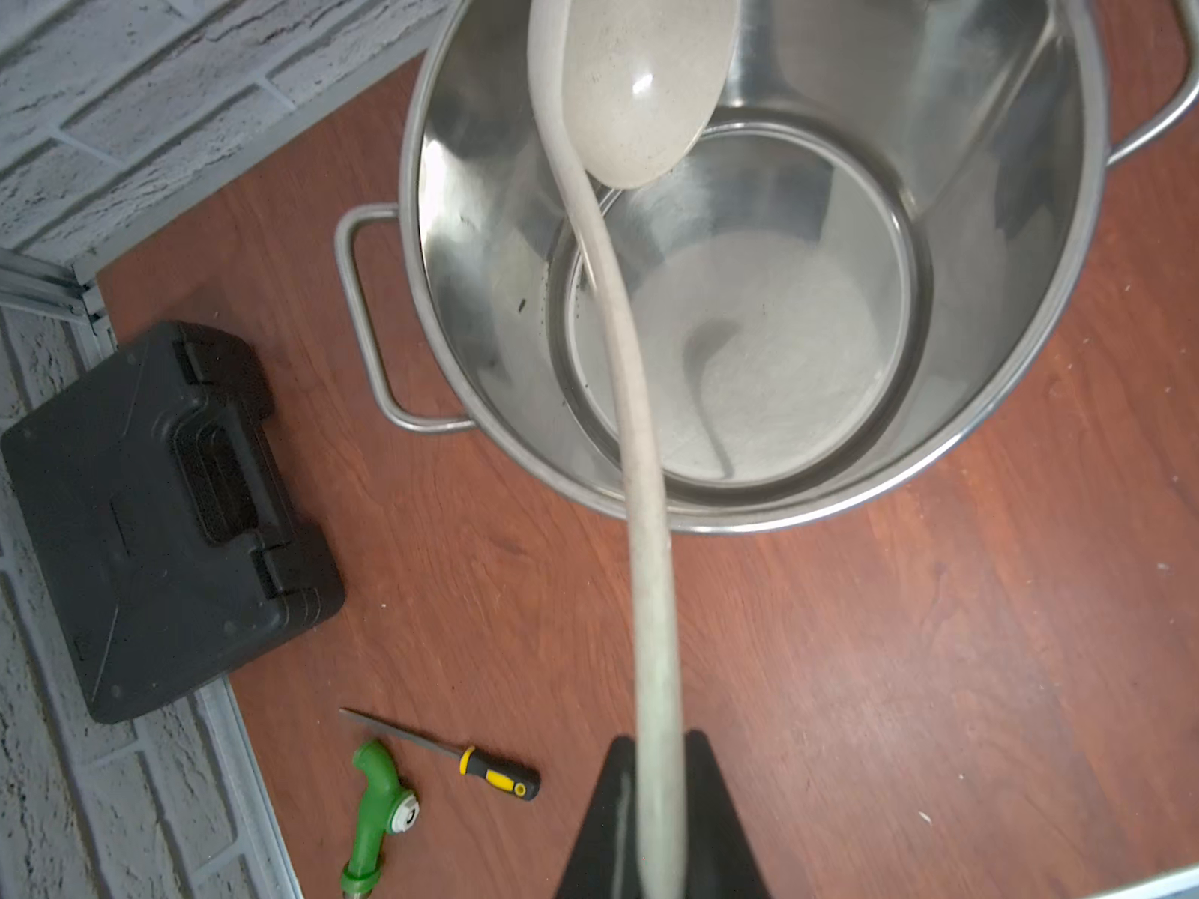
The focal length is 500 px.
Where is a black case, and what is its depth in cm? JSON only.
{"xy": [189, 572], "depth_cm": 34.4}
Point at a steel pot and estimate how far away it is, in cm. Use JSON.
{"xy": [854, 254], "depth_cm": 33.0}
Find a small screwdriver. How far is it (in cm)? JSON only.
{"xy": [515, 778], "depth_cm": 35.7}
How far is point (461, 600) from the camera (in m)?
0.38
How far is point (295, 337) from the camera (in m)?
0.41
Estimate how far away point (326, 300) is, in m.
0.41
